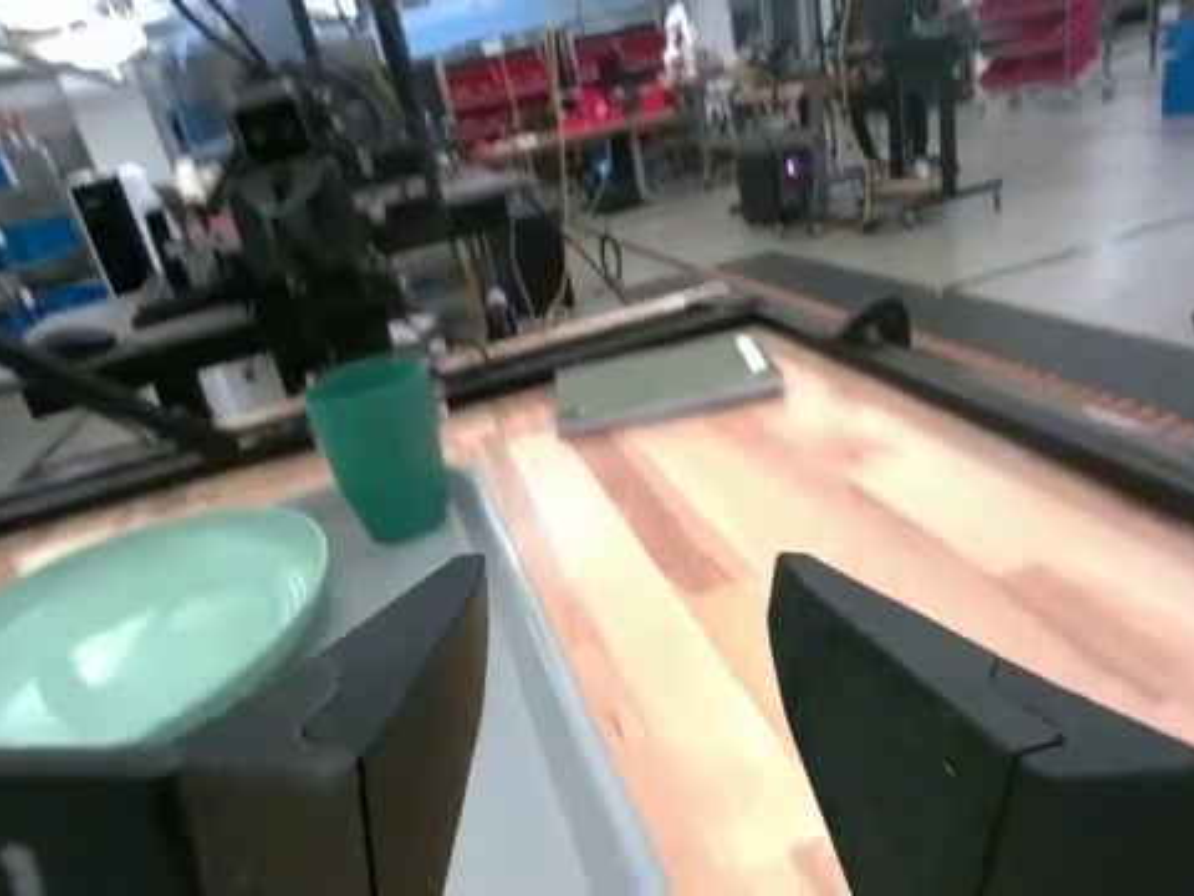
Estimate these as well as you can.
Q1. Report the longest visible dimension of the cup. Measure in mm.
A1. ~126mm

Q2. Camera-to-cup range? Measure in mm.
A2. ~480mm

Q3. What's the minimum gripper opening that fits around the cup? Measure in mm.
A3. ~69mm

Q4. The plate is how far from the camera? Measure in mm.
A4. ~471mm

